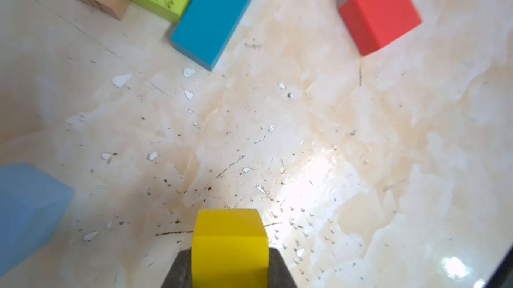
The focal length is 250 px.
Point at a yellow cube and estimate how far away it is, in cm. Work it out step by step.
Pixel: (230, 245)
Edge pixels: (191, 262), (268, 262)
Size in pixels = 268 - 191 = 77 px
True size ≈ 2.4 cm
Distance = focal length × true size / size in pixels = 250 × 2.4 / 77 = 7.8 cm
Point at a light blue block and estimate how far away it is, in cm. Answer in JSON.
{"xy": [211, 19], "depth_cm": 12.3}
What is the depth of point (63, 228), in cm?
12.6
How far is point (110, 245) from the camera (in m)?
0.13
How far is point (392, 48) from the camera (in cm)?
14.6
